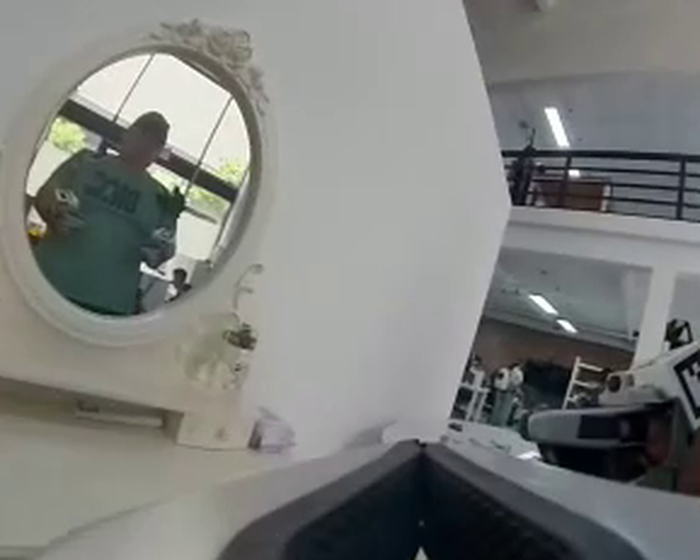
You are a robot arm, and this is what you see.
How far does the camera sit from pixel (609, 115)? No need to be exact. Write numbers in words.
One hundred eighty-one inches.
Pixel (362, 35) nearer to the lens than pixel (483, 248)? Write 1 for yes and 0 for no.
1
Now determine: pixel (587, 413) or pixel (173, 398), which is farther from the camera?
Pixel (173, 398).
the depth at pixel (243, 427)? No need to be exact. Write numbers in words.
Thirty-two inches.
Depth to pixel (85, 311), please. No need to be exact. Write numbers in words.
Twenty-seven inches.
What is the distance between pixel (173, 398) and pixel (609, 115), measured point to point? No need to be exact. Write numbers in words.
Two hundred sixty inches.
